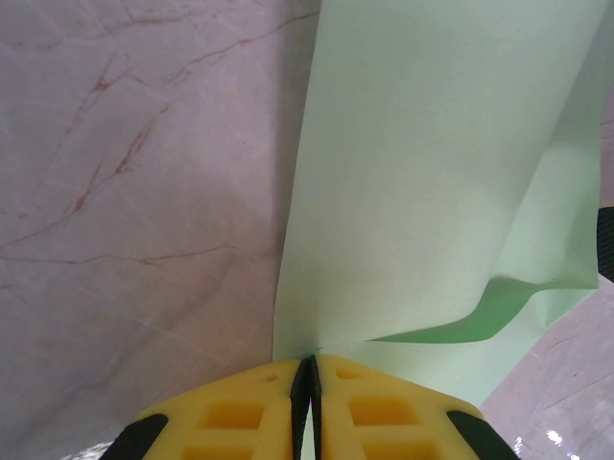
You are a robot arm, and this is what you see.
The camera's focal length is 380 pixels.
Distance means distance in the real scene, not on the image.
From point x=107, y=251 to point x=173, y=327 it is 2.0 cm.
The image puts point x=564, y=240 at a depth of 11.8 cm.
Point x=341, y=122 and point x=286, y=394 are 5.2 cm apart.
